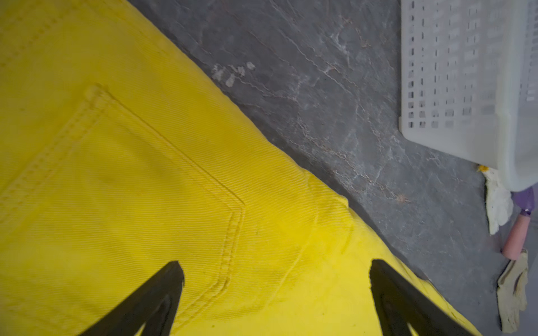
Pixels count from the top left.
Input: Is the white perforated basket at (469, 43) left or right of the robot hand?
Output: Right
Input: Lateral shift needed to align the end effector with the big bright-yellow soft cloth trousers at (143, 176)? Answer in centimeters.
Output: Left by 8.6 cm
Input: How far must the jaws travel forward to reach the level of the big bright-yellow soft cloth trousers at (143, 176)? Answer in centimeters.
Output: Around 4.8 cm
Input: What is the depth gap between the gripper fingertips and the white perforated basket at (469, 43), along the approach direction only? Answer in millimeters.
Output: Around 115 mm
